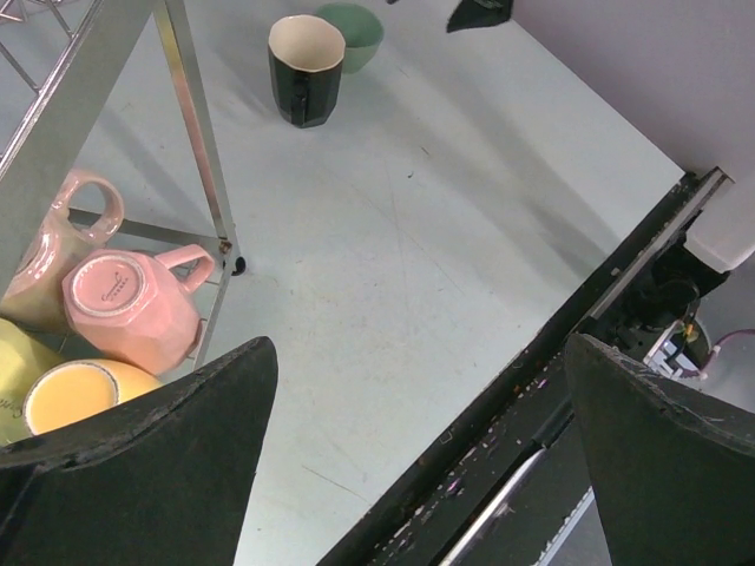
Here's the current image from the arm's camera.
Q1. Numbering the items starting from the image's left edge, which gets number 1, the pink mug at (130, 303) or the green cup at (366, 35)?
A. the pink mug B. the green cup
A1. A.

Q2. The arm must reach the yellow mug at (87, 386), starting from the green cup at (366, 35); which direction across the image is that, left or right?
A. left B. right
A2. A.

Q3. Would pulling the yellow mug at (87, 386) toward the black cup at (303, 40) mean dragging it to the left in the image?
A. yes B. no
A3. B.

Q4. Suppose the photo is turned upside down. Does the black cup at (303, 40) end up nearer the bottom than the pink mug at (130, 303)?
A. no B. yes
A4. B.

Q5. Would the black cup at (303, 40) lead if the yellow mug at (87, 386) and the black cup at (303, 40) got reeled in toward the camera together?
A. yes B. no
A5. B.

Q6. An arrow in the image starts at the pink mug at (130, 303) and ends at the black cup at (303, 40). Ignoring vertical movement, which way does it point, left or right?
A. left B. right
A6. B.

